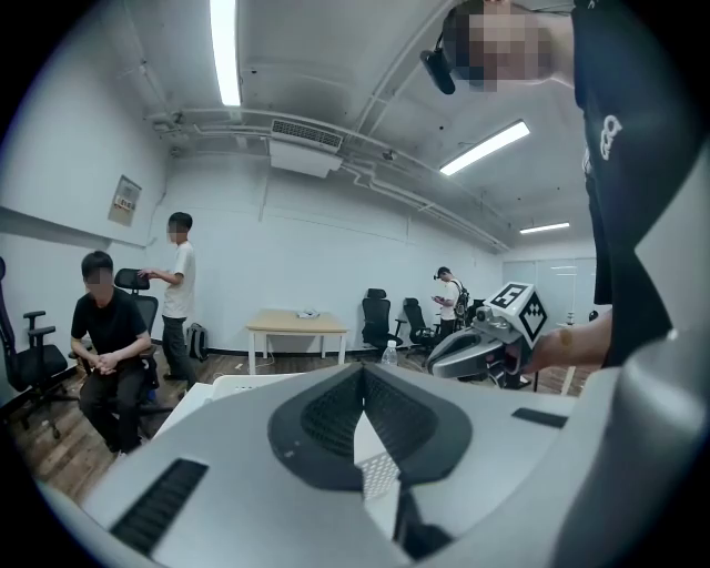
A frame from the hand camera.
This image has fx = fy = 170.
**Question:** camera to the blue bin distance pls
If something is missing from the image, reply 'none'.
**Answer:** none

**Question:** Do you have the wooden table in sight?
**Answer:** yep

